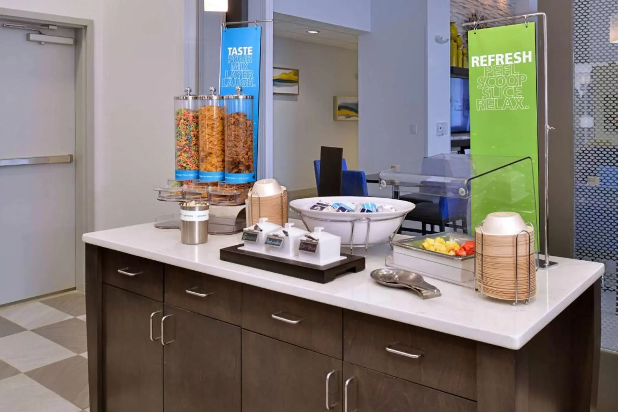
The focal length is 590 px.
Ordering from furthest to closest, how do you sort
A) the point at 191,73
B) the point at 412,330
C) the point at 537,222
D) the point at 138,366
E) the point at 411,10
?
the point at 411,10
the point at 191,73
the point at 138,366
the point at 537,222
the point at 412,330

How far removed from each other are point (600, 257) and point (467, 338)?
167 cm

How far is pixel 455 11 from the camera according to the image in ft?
22.6

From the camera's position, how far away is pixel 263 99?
14.0 ft

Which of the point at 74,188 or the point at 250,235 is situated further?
the point at 74,188

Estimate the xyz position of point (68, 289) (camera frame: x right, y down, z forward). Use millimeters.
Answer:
(-1921, 672, 4788)

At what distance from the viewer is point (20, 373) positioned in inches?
127

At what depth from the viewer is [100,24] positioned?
462 centimetres

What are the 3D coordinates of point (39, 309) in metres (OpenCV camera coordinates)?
(-1.95, 0.75, 4.33)

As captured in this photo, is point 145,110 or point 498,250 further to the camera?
point 145,110

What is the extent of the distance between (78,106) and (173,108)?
3.37ft

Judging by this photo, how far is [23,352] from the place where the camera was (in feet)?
11.6

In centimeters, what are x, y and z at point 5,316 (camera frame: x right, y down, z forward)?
(-212, 78, 419)

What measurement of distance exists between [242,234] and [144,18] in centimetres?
262

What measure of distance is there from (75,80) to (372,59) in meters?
3.34

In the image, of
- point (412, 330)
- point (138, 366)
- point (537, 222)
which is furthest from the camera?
point (138, 366)

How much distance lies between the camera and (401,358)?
1.46 m

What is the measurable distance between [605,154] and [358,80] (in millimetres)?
5359

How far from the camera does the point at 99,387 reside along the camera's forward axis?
2.41m

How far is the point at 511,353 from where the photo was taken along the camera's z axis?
127 centimetres

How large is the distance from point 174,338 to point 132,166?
2.59 m

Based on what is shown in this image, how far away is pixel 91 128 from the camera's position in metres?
4.61
